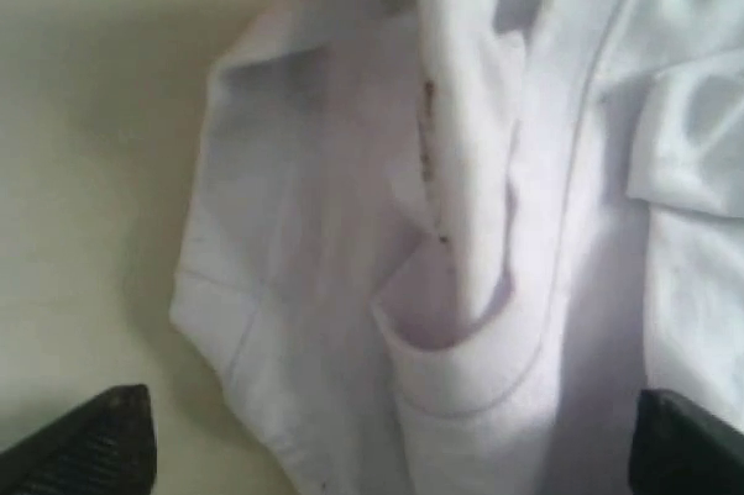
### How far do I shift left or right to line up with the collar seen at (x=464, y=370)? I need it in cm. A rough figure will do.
1 to the right

